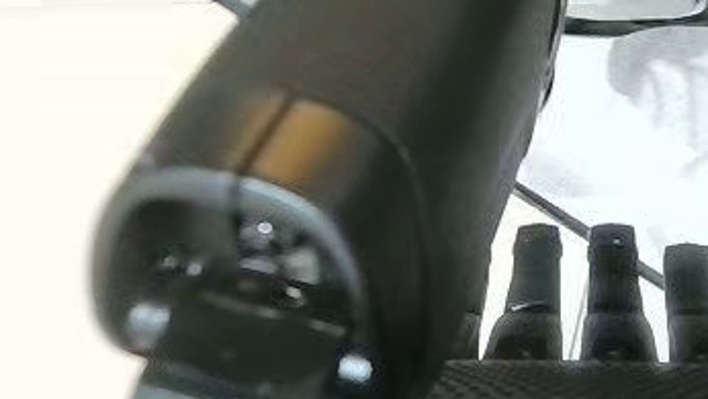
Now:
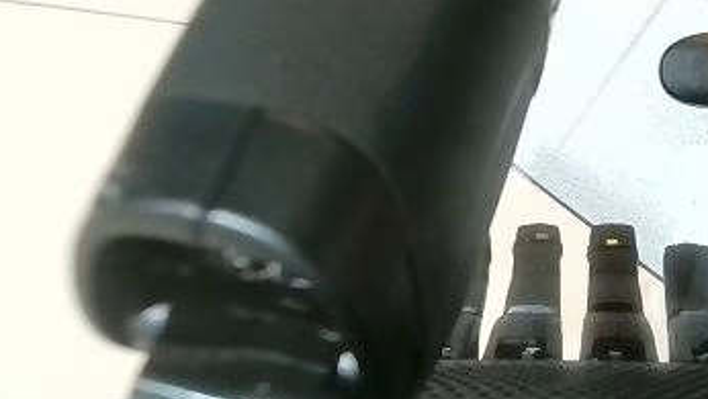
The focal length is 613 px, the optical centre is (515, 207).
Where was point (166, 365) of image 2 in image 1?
on the gripper
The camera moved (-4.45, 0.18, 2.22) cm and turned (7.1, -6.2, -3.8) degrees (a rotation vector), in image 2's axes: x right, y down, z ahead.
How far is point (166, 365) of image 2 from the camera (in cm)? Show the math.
Match in image 1: it moves with the camera, so can't triangulate
Estimated depth ≈ 5.7 cm
